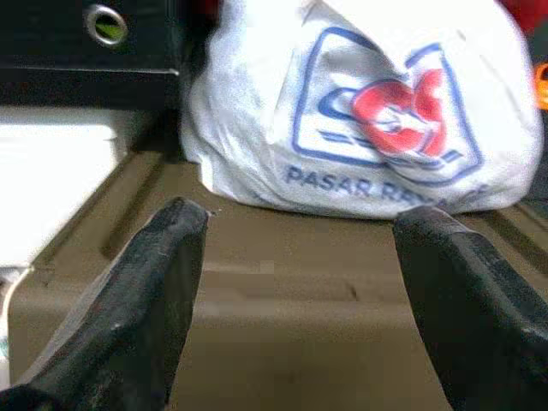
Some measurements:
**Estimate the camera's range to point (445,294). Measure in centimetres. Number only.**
7.4

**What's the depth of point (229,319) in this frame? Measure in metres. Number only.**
0.183

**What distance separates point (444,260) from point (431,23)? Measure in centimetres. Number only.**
23.2

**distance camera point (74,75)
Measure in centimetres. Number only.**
25.5

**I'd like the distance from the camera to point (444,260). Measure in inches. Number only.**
2.9

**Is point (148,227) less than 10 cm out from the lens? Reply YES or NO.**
YES

